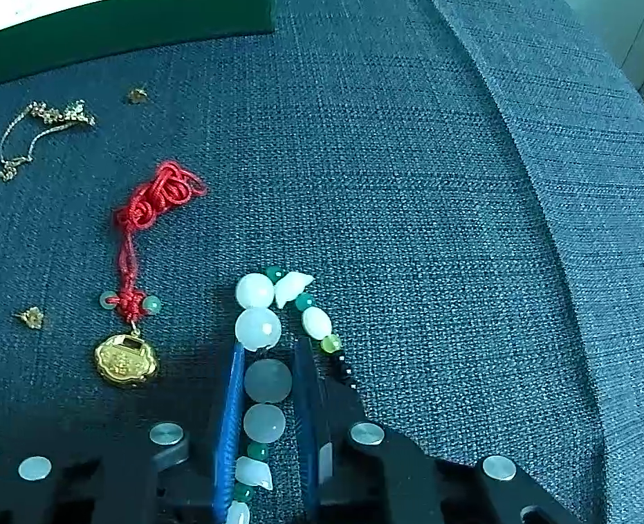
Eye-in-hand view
Tell me the distance between the camera and the spot at column 362, row 68. Tell me briefly.
Close to 189 mm.

I want to know how far the spot at column 362, row 68 is from the spot at column 21, row 270. Answer in a sentence.
My estimate is 175 mm.

What is the depth value of the spot at column 21, row 270? Tell me briefly.
Around 132 mm.

Guess how far the spot at column 1, row 411 is from the lens. Answer in a sentence.
It's about 109 mm away.

